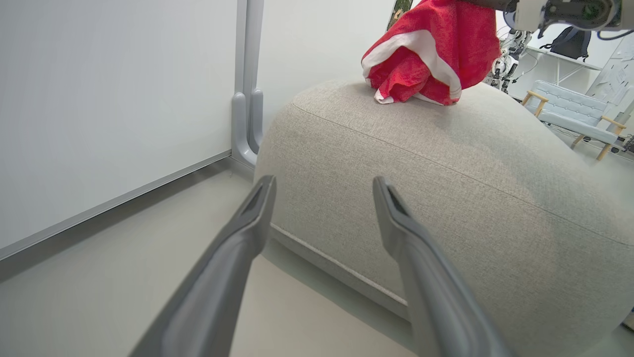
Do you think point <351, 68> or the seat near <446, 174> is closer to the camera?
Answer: The seat near <446, 174>.
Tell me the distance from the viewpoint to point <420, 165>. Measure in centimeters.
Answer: About 30.0 cm.
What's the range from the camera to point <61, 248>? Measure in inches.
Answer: About 16.2 in.
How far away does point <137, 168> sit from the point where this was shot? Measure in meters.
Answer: About 0.454 m.
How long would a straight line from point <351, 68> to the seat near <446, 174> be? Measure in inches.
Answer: About 36.9 in.
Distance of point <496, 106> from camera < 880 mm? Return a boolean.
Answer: True
